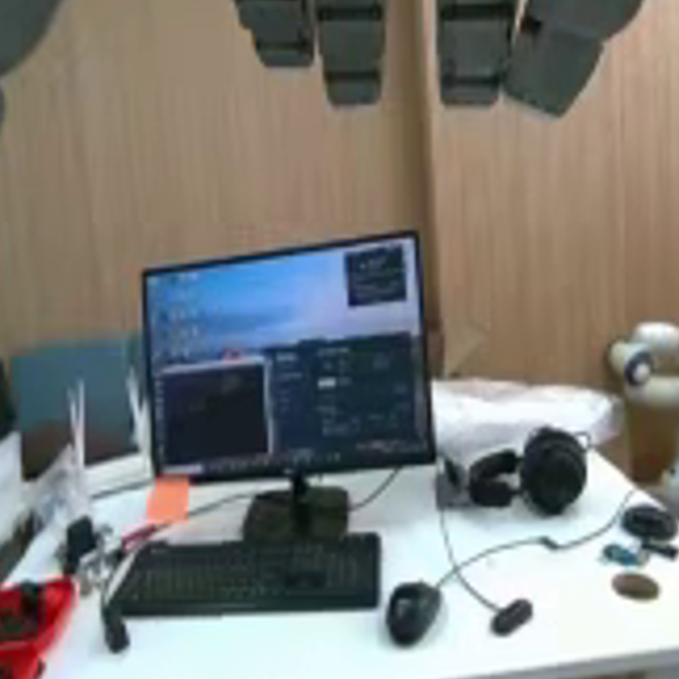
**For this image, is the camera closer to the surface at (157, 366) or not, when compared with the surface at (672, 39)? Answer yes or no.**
yes

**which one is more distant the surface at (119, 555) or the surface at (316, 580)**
Comparing the surface at (316, 580) and the surface at (119, 555), the more distant object is the surface at (119, 555).

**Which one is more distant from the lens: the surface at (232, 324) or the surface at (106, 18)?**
Of the two, the surface at (232, 324) and the surface at (106, 18), the farther is the surface at (106, 18).

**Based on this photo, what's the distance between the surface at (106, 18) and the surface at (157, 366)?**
As the crow flies, the surface at (106, 18) to the surface at (157, 366) is 83.5 inches.

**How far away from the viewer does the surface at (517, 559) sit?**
The image puts the surface at (517, 559) at a depth of 37.5 inches.

